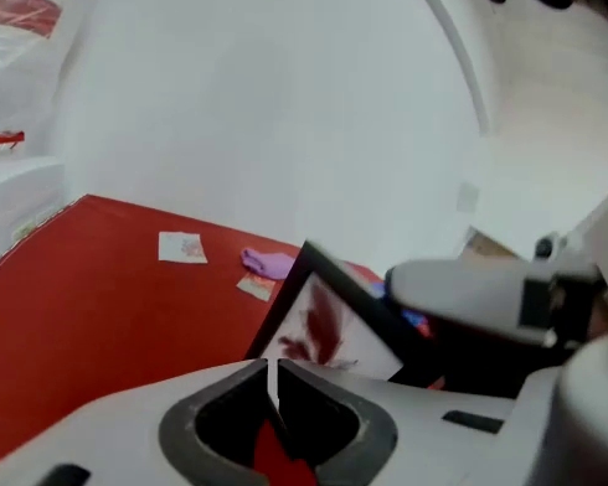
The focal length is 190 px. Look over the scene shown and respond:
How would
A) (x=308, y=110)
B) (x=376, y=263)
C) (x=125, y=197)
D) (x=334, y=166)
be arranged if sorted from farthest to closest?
(x=376, y=263)
(x=334, y=166)
(x=308, y=110)
(x=125, y=197)

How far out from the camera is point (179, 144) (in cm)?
38.1

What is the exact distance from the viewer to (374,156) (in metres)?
0.707

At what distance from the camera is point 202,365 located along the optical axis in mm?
147

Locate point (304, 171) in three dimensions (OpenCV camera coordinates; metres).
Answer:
(0.005, -0.228, 0.591)

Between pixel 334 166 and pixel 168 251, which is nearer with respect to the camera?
pixel 168 251

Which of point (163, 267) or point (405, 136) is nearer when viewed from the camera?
point (163, 267)

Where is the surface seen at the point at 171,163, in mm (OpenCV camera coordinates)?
(-320, -213, 388)

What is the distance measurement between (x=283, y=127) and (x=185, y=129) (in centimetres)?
26.1

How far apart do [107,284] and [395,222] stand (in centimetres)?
109.7

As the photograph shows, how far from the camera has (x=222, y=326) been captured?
20.7cm

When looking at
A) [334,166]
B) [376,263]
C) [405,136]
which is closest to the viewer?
[334,166]

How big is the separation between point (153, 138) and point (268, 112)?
30.1 cm

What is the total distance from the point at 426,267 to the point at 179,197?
0.537 metres

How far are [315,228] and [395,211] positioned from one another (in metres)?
0.477

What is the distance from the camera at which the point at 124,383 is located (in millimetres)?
85

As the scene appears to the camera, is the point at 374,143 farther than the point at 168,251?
Yes

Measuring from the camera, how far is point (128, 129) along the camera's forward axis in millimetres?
298

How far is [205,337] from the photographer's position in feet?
0.585

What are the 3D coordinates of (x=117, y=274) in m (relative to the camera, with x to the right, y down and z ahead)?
(-0.248, 0.035, 0.175)

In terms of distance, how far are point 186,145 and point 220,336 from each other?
1.491 feet

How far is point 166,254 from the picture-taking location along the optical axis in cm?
27.0

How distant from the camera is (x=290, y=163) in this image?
55.6cm
